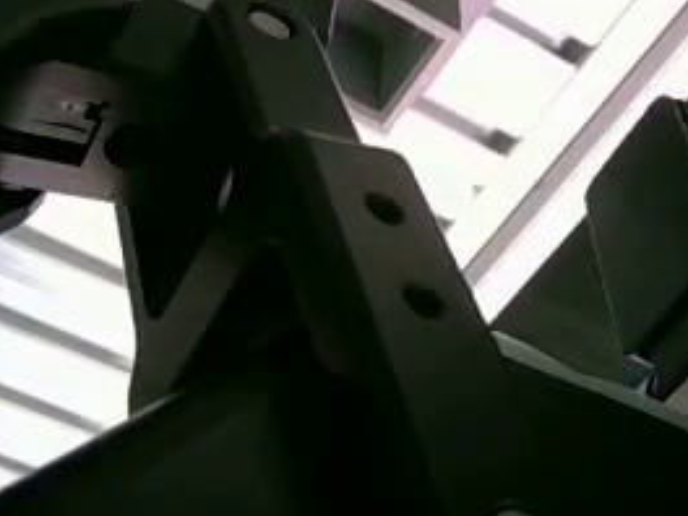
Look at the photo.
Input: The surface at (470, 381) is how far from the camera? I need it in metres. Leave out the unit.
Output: 0.077
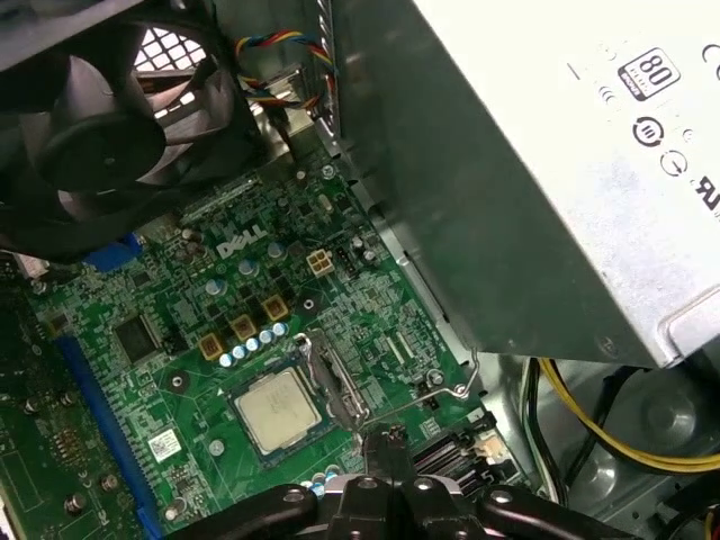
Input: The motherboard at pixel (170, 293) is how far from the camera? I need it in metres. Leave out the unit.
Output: 0.228
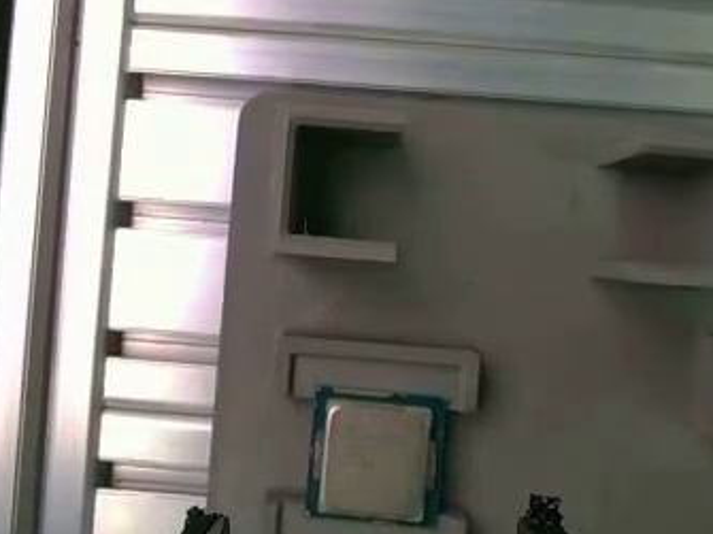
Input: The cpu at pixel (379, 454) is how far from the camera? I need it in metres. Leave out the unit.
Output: 0.241
